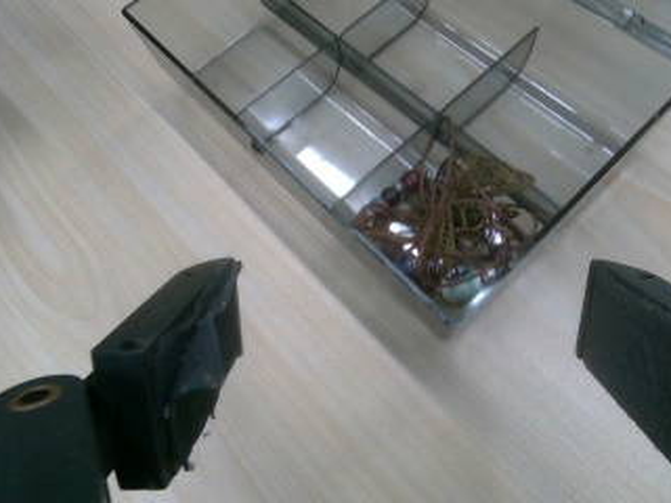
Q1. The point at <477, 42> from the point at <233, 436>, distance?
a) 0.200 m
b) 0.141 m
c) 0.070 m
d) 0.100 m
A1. a) 0.200 m

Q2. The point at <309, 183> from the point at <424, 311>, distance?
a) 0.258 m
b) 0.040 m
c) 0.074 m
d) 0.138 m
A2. c) 0.074 m

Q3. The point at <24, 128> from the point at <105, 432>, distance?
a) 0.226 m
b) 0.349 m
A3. a) 0.226 m

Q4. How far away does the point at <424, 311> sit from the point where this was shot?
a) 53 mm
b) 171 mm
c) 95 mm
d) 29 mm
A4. b) 171 mm

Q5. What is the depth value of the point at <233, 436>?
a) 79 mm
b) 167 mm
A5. b) 167 mm

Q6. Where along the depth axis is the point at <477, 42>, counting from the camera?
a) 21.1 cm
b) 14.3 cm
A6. a) 21.1 cm

